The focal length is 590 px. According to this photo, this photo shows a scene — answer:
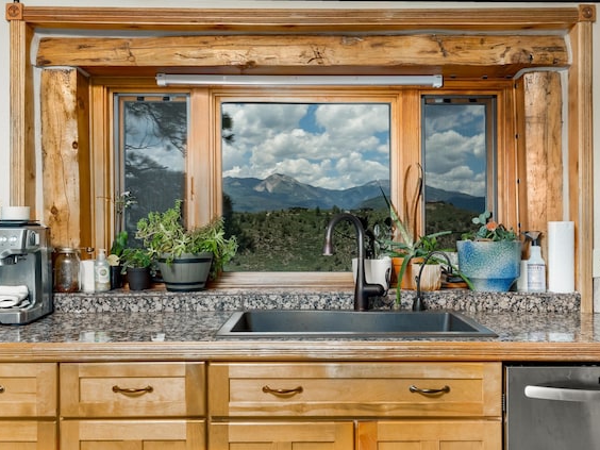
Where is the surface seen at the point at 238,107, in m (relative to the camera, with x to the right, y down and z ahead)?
(-0.28, -0.54, 2.70)

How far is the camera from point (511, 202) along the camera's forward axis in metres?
2.65

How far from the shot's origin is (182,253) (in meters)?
2.42

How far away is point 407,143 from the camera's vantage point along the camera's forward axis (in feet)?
8.75

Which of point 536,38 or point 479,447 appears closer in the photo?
point 479,447

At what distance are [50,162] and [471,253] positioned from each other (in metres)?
1.81

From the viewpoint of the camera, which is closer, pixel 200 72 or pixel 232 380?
pixel 232 380

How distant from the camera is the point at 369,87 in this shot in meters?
2.66

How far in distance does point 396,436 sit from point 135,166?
1.67 metres

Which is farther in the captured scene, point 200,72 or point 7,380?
point 200,72

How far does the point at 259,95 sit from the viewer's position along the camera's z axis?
2684mm

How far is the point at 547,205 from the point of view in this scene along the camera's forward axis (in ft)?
8.05

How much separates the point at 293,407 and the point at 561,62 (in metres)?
1.77

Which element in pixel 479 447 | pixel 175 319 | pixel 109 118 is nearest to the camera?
pixel 479 447

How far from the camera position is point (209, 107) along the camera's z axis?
105 inches

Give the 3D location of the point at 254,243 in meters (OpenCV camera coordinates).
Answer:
(-0.21, 0.08, 2.70)

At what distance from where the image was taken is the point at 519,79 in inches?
102

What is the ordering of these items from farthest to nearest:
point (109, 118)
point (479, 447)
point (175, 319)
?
point (109, 118)
point (175, 319)
point (479, 447)

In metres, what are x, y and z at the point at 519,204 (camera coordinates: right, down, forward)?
(0.98, -0.09, 2.61)

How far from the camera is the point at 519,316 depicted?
2301 millimetres

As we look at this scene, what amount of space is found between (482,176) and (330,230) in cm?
87

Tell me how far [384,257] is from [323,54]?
893mm

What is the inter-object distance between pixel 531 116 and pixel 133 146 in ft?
5.78
